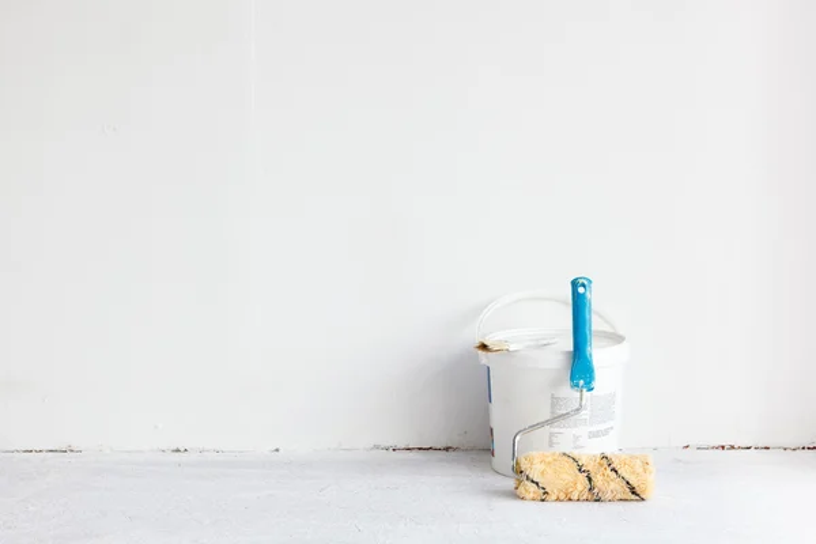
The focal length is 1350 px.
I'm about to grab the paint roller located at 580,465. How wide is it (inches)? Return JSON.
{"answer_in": 7}

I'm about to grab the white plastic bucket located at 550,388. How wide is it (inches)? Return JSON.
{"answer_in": 9}

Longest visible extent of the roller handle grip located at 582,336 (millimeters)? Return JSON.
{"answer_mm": 148}

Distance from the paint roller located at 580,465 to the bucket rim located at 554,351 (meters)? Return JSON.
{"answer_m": 0.16}

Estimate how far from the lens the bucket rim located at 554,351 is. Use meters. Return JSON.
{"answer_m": 1.81}

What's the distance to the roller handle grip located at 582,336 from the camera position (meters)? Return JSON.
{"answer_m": 1.80}

